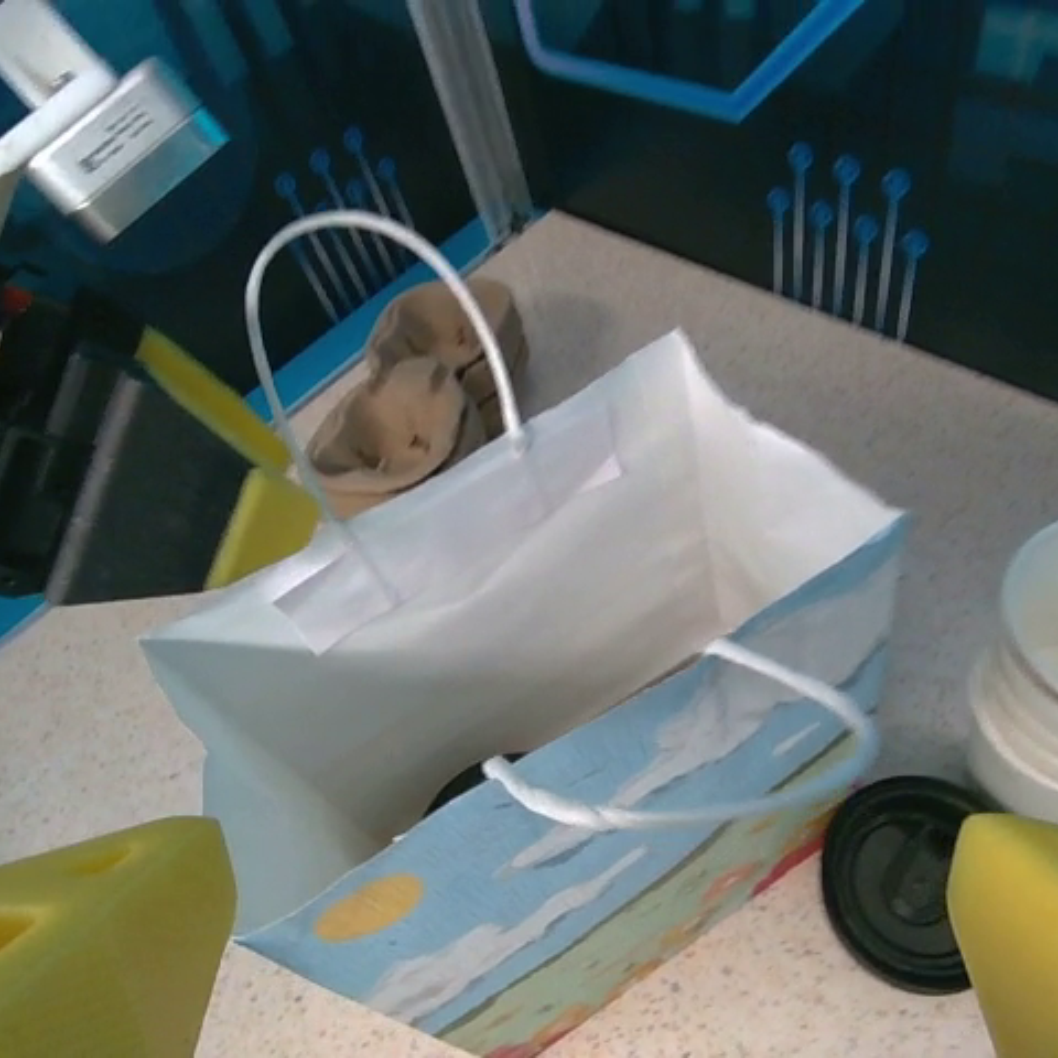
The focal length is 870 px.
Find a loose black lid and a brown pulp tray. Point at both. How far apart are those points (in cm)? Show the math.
Loose black lid: pixel (893, 871), depth ≈ 39.7 cm
Brown pulp tray: pixel (419, 386), depth ≈ 57.9 cm
Offset across the image ≈ 35.9 cm
Depth offset = 57.9 - 39.7 = 18.2 cm
Straight-line distance = sqrt(offset across the image^2 + depth offset^2) = sqrt(35.9^2 + 18.2^2) = 40.2 cm
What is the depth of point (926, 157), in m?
0.530
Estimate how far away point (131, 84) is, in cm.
19.8
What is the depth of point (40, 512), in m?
0.201
